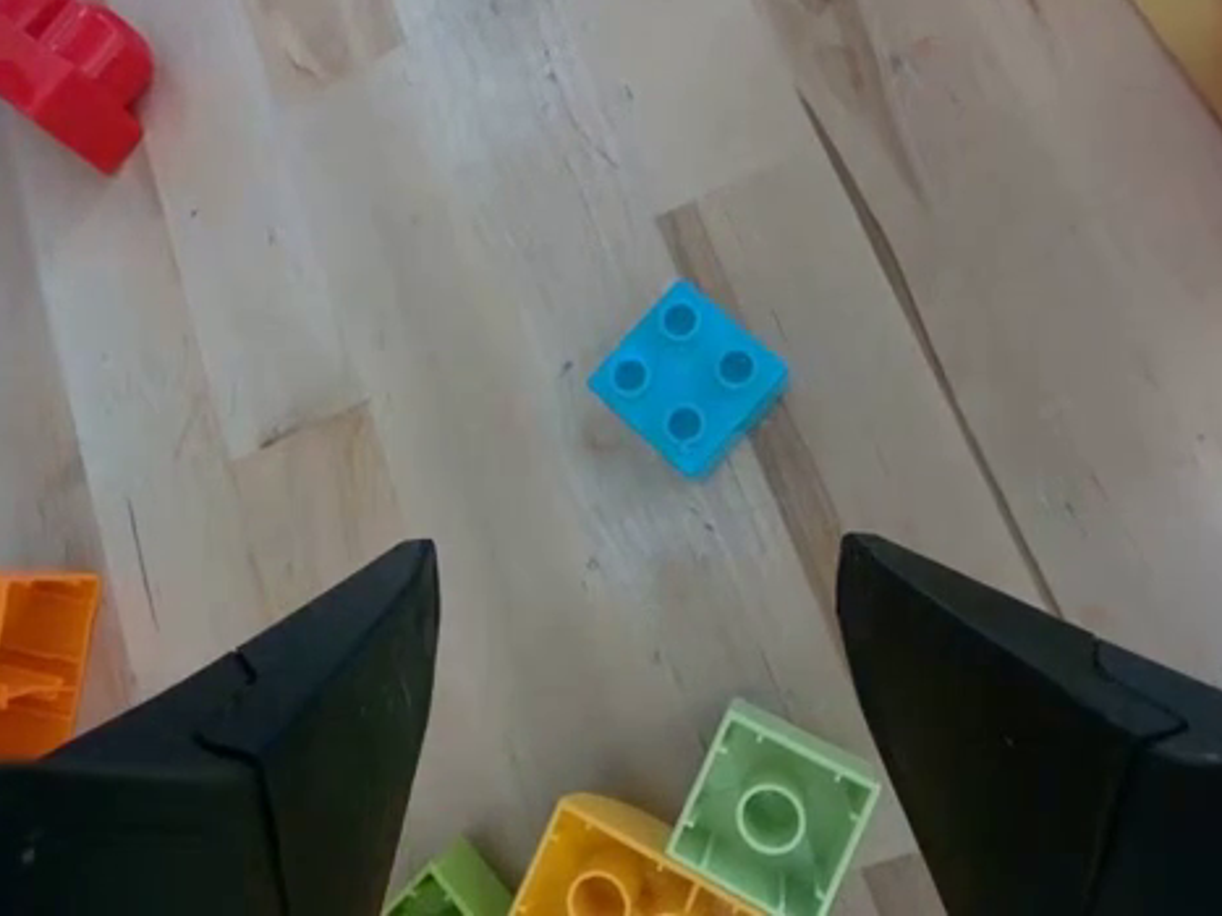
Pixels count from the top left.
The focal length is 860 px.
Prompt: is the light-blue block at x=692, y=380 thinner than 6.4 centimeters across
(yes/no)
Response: Yes

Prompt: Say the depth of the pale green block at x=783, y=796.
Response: 16.8 centimeters

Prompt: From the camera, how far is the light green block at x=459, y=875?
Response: 18.5 centimeters

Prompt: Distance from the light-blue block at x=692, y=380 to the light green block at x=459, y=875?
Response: 11.9 centimeters

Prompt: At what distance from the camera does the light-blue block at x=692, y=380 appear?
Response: 18.4 centimeters

